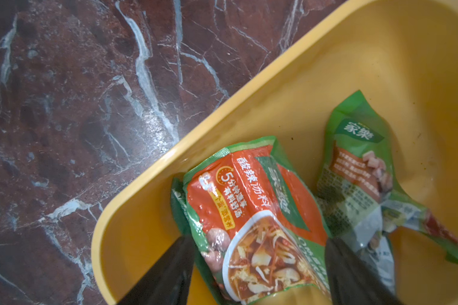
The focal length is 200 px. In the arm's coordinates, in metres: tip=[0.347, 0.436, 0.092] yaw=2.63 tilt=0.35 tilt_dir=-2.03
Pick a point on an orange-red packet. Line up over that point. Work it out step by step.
Orange-red packet: at (256, 213)
Going straight down, the gripper lands at: (260, 196)
Gap right in the image ≈ -0.003 m
Gap up in the image ≈ -0.018 m
Image right, in the arm's axes = (cos(yaw), sin(yaw)) = (cos(2.63), sin(2.63)) = (-0.872, 0.490)
Image up, in the arm's axes = (-sin(yaw), cos(yaw)) = (-0.490, -0.872)
Move = gap right · image right + gap up · image up = -0.003 · (-0.872, 0.490) + (-0.018) · (-0.490, -0.872) = (0.011, 0.014) m
New position = tip + move = (0.347, 0.436) + (0.011, 0.014) = (0.358, 0.450) m
Length of the move = √(0.011² + 0.014²) = 0.018 m
Lined up before the move (within 0.02 m)? 0.018 < 0.02, so yes
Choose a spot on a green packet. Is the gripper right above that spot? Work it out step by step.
Green packet: at (356, 166)
Going straight down, the gripper lands at: (260, 196)
Gap right in the image ≈ 0.061 m
Gap up in the image ≈ 0.025 m
Image right, in the arm's axes = (cos(yaw), sin(yaw)) = (cos(2.63), sin(2.63)) = (-0.872, 0.490)
Image up, in the arm's axes = (-sin(yaw), cos(yaw)) = (-0.490, -0.872)
Move = gap right · image right + gap up · image up = 0.061 · (-0.872, 0.490) + 0.025 · (-0.490, -0.872) = (-0.065, 0.008) m
New position = tip + move = (0.347, 0.436) + (-0.065, 0.008) = (0.282, 0.444) m
Length of the move = √((-0.065)² + 0.008²) = 0.065 m
Lined up (within 0.02 m)? 0.065 ≥ 0.02, so no
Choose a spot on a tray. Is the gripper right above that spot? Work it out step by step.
Tray: at (412, 51)
Going straight down, the gripper lands at: (260, 196)
Gap right in the image ≈ 0.092 m
Gap up in the image ≈ 0.092 m
Image right, in the arm's axes = (cos(yaw), sin(yaw)) = (cos(2.63), sin(2.63)) = (-0.872, 0.490)
Image up, in the arm's axes = (-sin(yaw), cos(yaw)) = (-0.490, -0.872)
Move = gap right · image right + gap up · image up = 0.092 · (-0.872, 0.490) + 0.092 · (-0.490, -0.872) = (-0.125, -0.035) m
New position = tip + move = (0.347, 0.436) + (-0.125, -0.035) = (0.222, 0.401) m
Length of the move = √((-0.125)² + (-0.035)²) = 0.130 m
Lined up (within 0.02 m)? 0.130 ≥ 0.02, so no
